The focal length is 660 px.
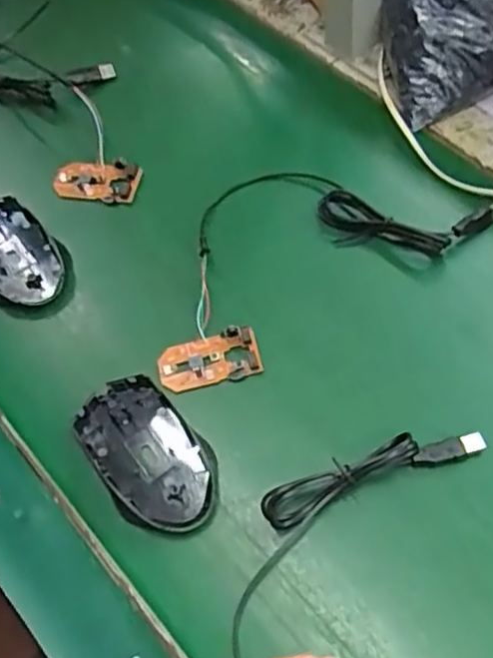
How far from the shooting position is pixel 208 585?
385mm

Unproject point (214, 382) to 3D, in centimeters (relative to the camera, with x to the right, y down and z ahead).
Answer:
(-2.2, 3.8, 45.9)

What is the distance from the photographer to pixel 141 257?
1.708ft

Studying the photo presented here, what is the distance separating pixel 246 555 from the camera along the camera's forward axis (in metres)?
0.390

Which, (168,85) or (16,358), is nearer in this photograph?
(16,358)

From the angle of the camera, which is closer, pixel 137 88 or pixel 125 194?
pixel 125 194

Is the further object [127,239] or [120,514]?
[127,239]

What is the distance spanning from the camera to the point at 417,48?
1.821ft

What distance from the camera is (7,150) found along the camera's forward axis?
0.623m

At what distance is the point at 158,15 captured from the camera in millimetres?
706

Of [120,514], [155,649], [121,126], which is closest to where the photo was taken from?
[155,649]

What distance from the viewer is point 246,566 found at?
0.386 meters

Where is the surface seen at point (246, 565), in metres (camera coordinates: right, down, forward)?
(0.000, 0.141, 0.387)

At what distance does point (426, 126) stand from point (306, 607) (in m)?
0.405

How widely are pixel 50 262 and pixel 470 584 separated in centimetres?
38.1

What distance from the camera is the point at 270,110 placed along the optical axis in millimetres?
661

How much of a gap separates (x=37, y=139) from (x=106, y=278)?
0.175 meters

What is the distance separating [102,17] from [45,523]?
0.519 meters

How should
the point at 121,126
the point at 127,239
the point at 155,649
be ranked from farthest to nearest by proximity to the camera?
the point at 121,126 > the point at 127,239 > the point at 155,649

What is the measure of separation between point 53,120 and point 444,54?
0.345 metres

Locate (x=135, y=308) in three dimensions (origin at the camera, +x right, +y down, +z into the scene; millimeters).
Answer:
(-80, -14, 498)

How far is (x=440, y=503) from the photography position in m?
0.397

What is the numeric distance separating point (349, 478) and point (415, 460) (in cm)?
4.6
